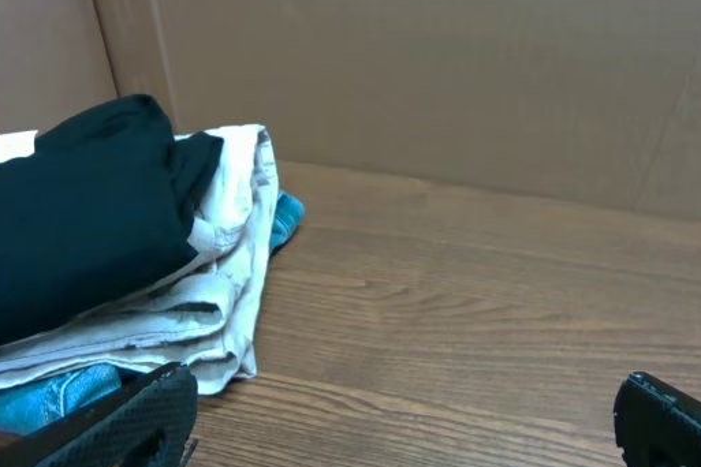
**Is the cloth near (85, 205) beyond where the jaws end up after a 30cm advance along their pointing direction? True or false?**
false

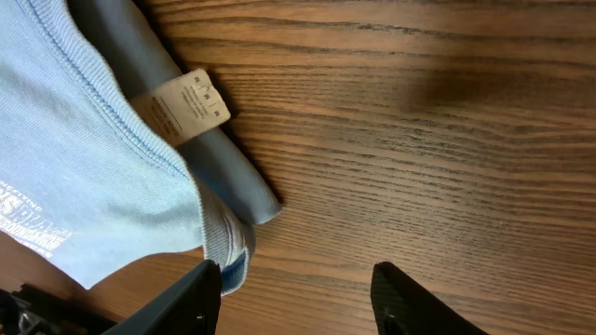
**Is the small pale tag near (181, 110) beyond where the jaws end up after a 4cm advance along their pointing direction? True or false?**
true

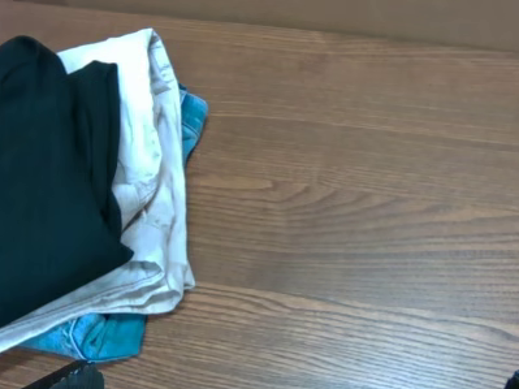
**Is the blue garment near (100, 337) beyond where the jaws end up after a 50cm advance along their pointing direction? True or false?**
false

